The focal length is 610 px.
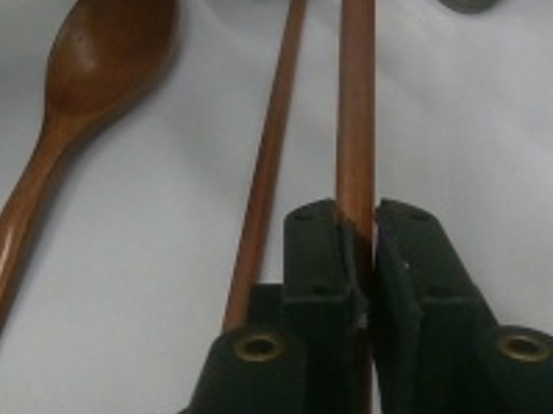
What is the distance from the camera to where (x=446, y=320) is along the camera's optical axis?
0.069 meters

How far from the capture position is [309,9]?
0.213 meters

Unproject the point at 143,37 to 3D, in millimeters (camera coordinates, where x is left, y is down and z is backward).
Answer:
(43, -55, -197)

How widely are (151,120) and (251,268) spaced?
0.065 metres

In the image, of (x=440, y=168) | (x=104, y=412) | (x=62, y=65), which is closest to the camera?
(x=104, y=412)

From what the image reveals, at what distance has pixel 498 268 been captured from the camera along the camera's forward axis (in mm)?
159

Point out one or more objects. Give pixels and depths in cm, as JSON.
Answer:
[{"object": "long brown wooden chopstick", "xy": [357, 56], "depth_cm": 10.0}]

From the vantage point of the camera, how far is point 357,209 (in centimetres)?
9.0

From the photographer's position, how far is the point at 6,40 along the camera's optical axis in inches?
8.88

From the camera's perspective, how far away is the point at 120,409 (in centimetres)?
15.3

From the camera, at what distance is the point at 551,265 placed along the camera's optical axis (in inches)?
6.19

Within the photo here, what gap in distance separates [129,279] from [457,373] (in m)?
0.119

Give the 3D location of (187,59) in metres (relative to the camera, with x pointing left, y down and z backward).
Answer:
(0.030, -0.050, -0.209)

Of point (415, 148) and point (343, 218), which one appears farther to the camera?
point (415, 148)

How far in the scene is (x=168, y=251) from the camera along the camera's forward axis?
173 mm

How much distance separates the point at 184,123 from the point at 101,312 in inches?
2.57

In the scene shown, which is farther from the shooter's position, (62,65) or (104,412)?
(62,65)

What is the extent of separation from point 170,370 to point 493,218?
9.6 cm
